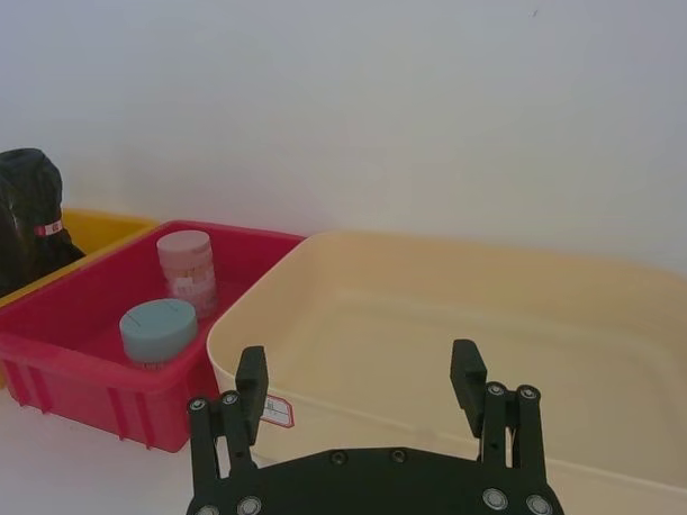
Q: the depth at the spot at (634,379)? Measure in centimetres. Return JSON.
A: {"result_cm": 36.7}
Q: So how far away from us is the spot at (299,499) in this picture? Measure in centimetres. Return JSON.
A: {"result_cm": 10.3}
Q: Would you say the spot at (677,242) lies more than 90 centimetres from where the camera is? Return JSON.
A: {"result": false}
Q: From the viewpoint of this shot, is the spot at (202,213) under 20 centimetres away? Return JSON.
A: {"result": false}
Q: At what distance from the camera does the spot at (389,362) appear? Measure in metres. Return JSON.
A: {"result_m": 0.392}
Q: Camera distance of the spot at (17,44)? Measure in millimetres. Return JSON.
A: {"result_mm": 488}
